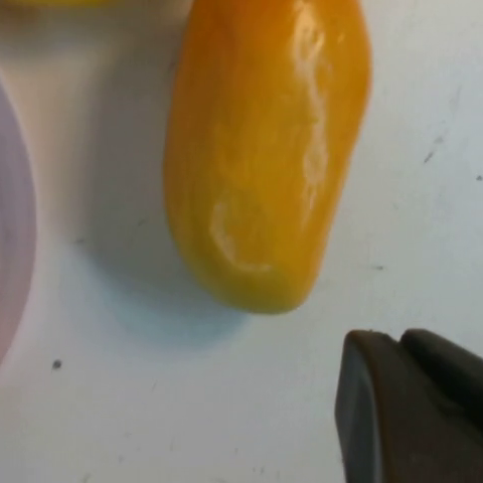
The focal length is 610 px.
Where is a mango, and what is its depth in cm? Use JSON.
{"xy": [273, 81], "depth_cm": 17.3}
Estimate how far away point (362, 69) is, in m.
0.184
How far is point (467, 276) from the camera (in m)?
0.250
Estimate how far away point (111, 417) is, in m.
0.240
